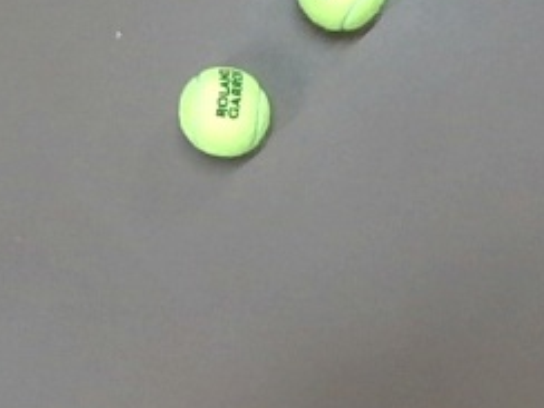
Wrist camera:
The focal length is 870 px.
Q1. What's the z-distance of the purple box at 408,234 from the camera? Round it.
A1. Not found

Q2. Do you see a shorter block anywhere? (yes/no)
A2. No

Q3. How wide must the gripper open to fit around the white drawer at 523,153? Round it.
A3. Not in this picture

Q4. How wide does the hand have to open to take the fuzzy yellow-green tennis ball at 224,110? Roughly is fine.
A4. ~68mm

